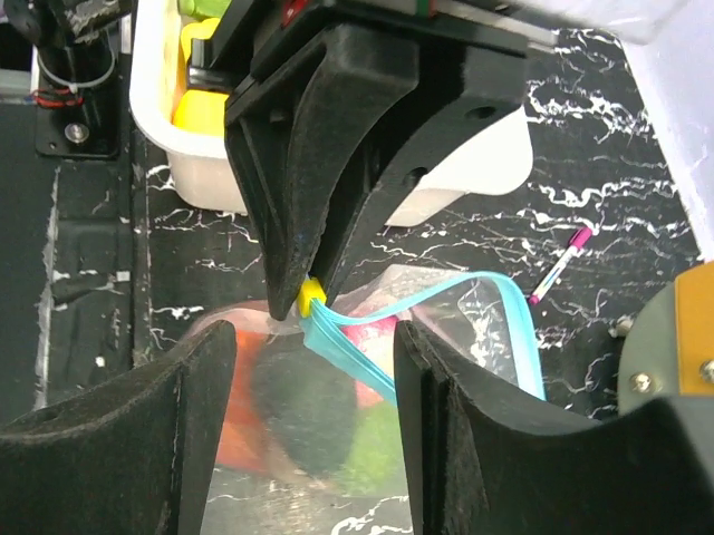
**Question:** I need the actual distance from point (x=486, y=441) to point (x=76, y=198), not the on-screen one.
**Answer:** I'd say 46 cm.

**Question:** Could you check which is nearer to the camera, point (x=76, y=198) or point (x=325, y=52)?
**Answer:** Point (x=325, y=52), I think.

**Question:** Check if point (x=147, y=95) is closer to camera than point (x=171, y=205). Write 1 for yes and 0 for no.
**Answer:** 1

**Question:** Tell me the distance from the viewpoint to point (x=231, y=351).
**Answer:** Approximately 14 cm.

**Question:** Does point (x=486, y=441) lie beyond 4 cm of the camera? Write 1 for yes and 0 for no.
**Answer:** 1

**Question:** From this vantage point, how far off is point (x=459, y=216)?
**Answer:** I'd estimate 55 cm.

